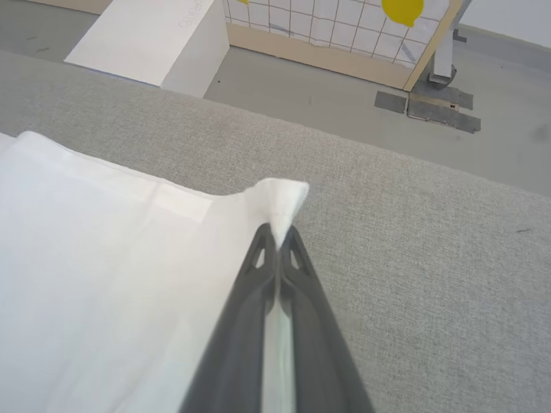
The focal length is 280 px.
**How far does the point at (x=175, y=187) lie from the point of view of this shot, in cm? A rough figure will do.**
20 cm

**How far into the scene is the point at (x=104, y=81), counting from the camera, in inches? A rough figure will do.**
10 in

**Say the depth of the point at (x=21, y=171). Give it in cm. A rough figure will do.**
19 cm

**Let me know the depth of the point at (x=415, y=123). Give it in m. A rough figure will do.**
0.65 m

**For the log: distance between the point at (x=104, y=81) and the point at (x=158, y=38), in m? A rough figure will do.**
0.39 m

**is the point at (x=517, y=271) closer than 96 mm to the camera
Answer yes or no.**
No

